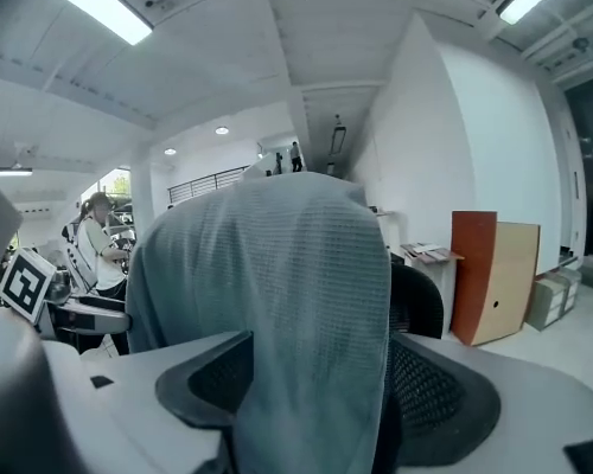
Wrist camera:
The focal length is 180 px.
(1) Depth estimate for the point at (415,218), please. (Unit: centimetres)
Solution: 180.9 centimetres
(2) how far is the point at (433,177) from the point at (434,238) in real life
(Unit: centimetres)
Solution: 60.0 centimetres
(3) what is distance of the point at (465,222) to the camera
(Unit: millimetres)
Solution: 985 millimetres
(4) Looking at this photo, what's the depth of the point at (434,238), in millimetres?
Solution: 1461 millimetres
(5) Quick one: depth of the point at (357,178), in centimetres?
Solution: 447.2 centimetres
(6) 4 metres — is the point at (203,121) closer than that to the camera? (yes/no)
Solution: Yes
